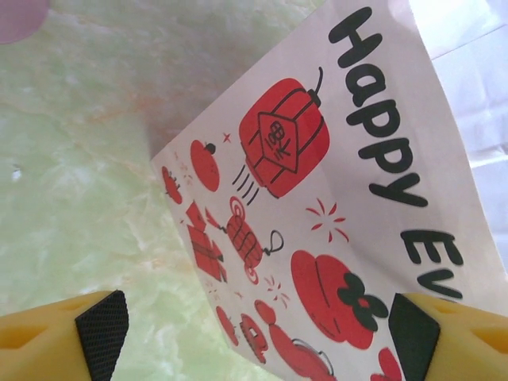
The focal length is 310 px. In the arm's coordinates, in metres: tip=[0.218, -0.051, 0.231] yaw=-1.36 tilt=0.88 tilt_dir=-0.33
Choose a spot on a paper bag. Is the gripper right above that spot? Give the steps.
Paper bag: at (320, 186)
Spot straight below the gripper: (127, 265)
Offset right in the image ~ 0.041 m
Offset up in the image ~ 0.040 m
Image right, in the arm's axes = (cos(yaw), sin(yaw)) = (cos(-1.36), sin(-1.36)) = (0.209, -0.978)
Image up, in the arm's axes = (-sin(yaw), cos(yaw)) = (0.978, 0.209)
Move = offset right * image right + offset up * image up = 0.041 * (0.209, -0.978) + 0.040 * (0.978, 0.209) = (0.048, -0.032) m
Target = tip + move = (0.218, -0.051) + (0.048, -0.032) = (0.266, -0.083) m
Length of the move = sqrt(0.048**2 + (-0.032)**2) = 0.058 m
Lined up (within 0.02 m)? 0.058 >= 0.02, so no
